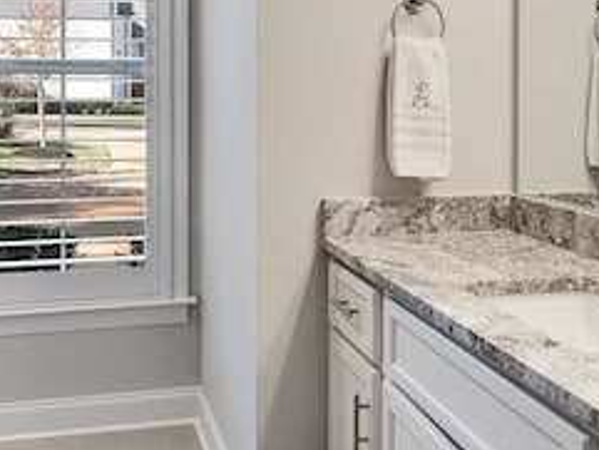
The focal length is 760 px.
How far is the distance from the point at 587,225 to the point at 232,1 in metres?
1.18

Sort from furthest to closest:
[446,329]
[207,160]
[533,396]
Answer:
[207,160] → [446,329] → [533,396]

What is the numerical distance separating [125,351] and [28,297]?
1.40 ft

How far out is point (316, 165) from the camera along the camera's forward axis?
2.01 metres

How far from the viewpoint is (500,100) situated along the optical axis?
2.11 metres

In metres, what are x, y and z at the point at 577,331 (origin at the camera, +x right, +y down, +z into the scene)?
(0.58, 0.21, 1.66)

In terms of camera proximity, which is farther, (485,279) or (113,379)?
(113,379)

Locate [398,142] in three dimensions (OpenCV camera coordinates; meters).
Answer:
(0.26, -0.22, 1.98)

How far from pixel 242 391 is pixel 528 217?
3.11ft

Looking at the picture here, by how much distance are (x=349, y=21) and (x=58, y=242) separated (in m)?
1.48

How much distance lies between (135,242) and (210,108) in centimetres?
63

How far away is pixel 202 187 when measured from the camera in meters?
2.92

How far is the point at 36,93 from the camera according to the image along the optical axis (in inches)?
107

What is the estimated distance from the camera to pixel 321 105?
198 cm

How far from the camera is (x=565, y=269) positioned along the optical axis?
1727mm

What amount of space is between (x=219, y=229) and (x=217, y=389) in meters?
0.55

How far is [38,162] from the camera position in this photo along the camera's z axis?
276 cm

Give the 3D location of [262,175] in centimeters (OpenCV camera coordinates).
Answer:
(-10, -14, 198)

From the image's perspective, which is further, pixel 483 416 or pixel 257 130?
pixel 257 130

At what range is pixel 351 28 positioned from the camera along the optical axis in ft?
6.43

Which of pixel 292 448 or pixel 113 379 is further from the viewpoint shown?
pixel 113 379

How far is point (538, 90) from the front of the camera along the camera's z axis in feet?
6.71

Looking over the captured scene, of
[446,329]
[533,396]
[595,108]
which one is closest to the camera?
[533,396]
